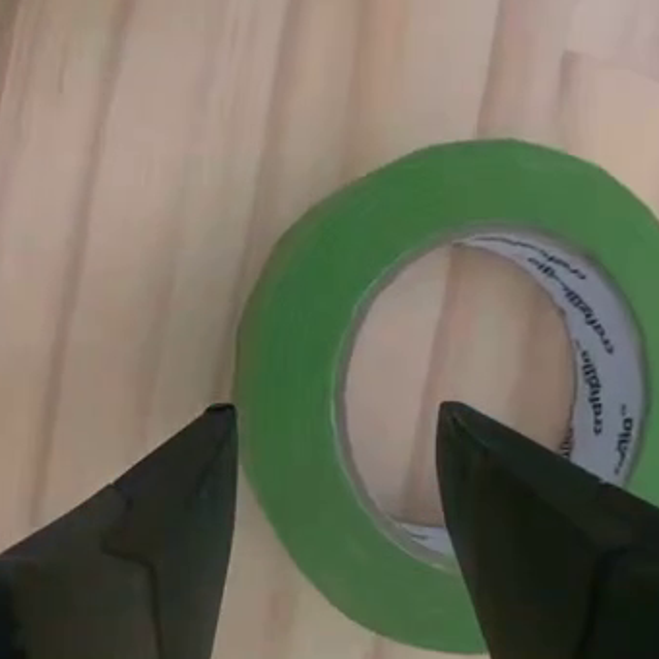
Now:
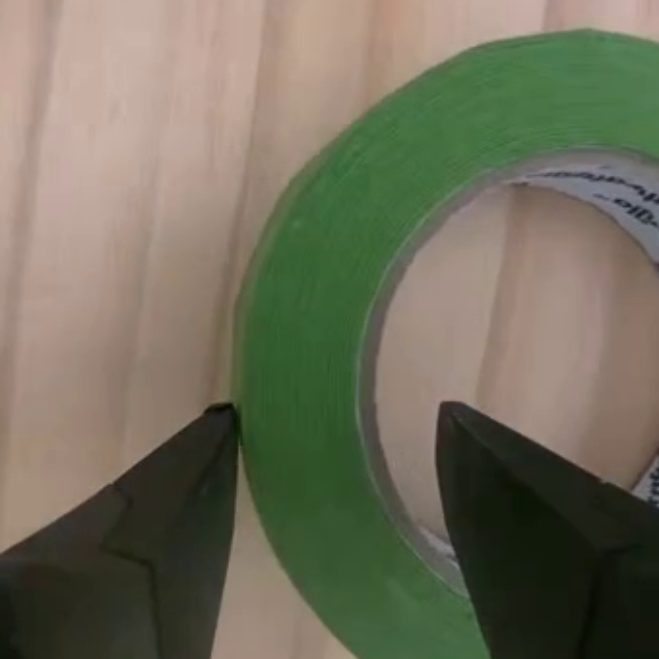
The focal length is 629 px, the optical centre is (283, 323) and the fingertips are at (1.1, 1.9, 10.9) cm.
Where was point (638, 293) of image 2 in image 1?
[545, 330]
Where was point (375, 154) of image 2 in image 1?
[354, 219]
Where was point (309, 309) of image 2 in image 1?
[298, 331]
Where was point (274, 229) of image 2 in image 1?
[274, 271]
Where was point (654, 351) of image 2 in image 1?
[557, 375]
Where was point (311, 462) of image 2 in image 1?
[298, 446]
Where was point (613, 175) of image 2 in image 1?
[526, 242]
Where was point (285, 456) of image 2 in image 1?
[274, 444]
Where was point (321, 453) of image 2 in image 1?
[306, 439]
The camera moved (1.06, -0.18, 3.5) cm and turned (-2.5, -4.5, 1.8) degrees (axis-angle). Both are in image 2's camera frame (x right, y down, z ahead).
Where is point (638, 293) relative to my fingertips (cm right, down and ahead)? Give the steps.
In image 1: (545, 330)
Lens distortion: small
Corrected for the turn = (545, 330) rotated by (2.5, 4.5, -1.8) degrees = (605, 293)
Parallax in x = 605 - 638 = -33 px
Pixels from centre = 605 - 283 = 322 px
Depth = (focal length * move right - pixels from centre * move ahead) / parallax = (629 * 1.06 - 322 * 3.5) / (-33) = (666.74 - 1127) / (-33) = -460.26 / (-33) = 13.9 cm
Right of the camera = (x - centre x) * depth / focal length = (638 - 283) * 13.9 / 629 = 7.8 cm
Down from the camera = (y - centre y) * depth / focal length = (293 - 323) * 13.9 / 629 = -0.7 cm
Offset = (right, down, depth) - fingertips = (7.8, -0.7, 13.9) - (1.1, 1.9, 10.9) = (6.7, -2.6, 3.0) cm
Between the fingers? no
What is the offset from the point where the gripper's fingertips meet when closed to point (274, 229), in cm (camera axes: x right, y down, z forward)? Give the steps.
In image 1: (274, 271)
Lens distortion: small
Corrected for the turn = (274, 271) rotated by (2.5, 4.5, -1.8) degrees = (321, 243)
Parallax in x = 321 - 274 = 47 px
Pixels from centre = 321 - 283 = 38 px
Depth = (focal length * move right - pixels from centre * move ahead) / parallax = (629 * 1.06 - 38 * 3.5) / 47 = (666.74 - 133) / 47 = 533.74 / 47 = 11.4 cm
Right of the camera = (x - centre x) * depth / focal length = (274 - 283) * 11.4 / 629 = -0.2 cm
Down from the camera = (y - centre y) * depth / focal length = (229 - 323) * 11.4 / 629 = -1.7 cm
Offset = (right, down, depth) - fingertips = (-0.2, -1.7, 11.4) - (1.1, 1.9, 10.9) = (-1.3, -3.6, 0.5) cm
Between the fingers? no
